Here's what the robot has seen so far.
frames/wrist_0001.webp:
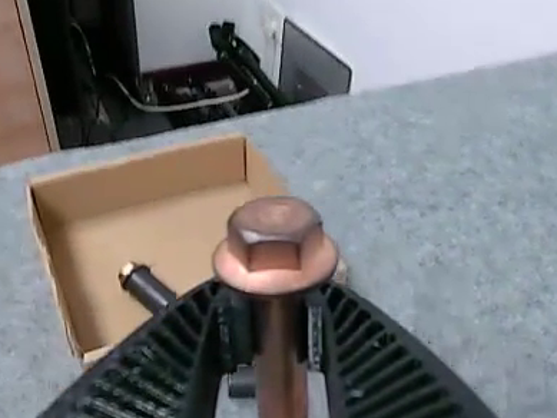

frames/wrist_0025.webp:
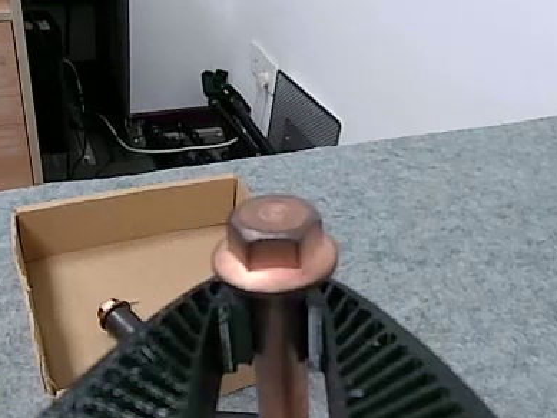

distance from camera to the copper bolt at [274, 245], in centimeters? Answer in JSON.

{"answer_cm": 12.0}

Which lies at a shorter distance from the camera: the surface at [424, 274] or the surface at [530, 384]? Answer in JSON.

{"answer": "surface at [530, 384]"}

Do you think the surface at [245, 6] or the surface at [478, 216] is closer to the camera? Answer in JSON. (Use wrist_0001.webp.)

{"answer": "surface at [478, 216]"}

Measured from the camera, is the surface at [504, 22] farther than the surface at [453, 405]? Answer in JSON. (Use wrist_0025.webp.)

{"answer": true}

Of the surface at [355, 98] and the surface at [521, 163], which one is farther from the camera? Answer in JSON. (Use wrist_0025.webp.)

{"answer": "surface at [355, 98]"}

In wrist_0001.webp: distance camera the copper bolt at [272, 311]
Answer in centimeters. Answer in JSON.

{"answer_cm": 12.2}

